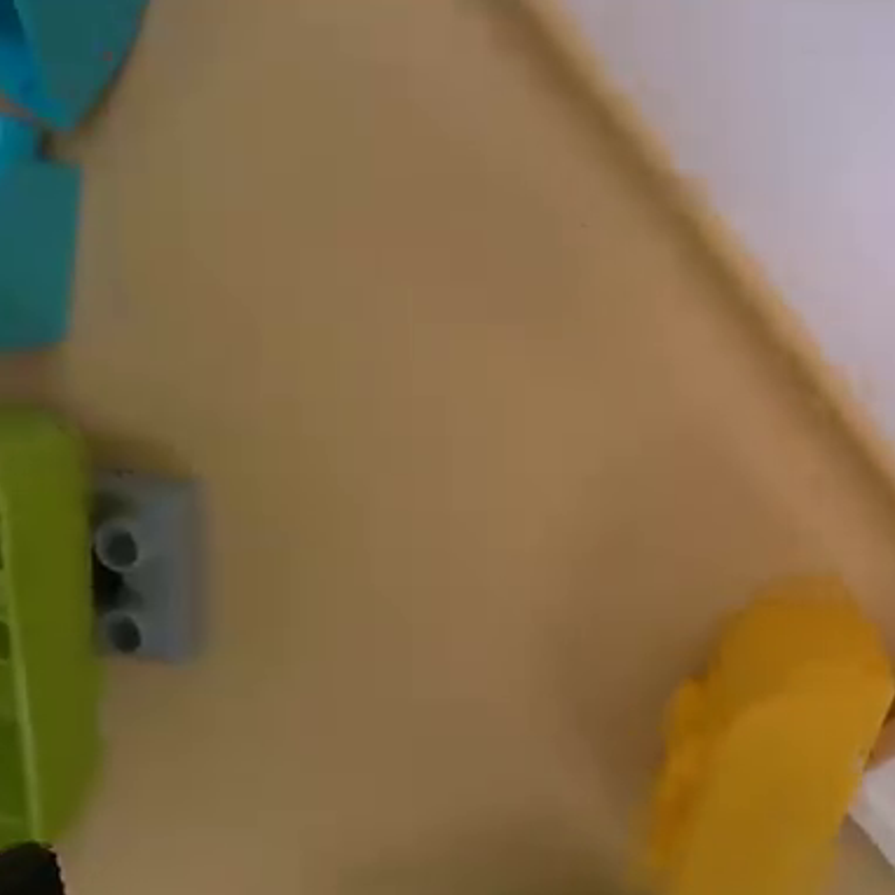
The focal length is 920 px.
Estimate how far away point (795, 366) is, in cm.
13.7
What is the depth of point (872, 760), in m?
0.145
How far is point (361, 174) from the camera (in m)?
0.140
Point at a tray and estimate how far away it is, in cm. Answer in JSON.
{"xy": [369, 453], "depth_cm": 15.5}
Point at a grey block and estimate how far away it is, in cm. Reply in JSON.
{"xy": [169, 572], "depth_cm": 16.2}
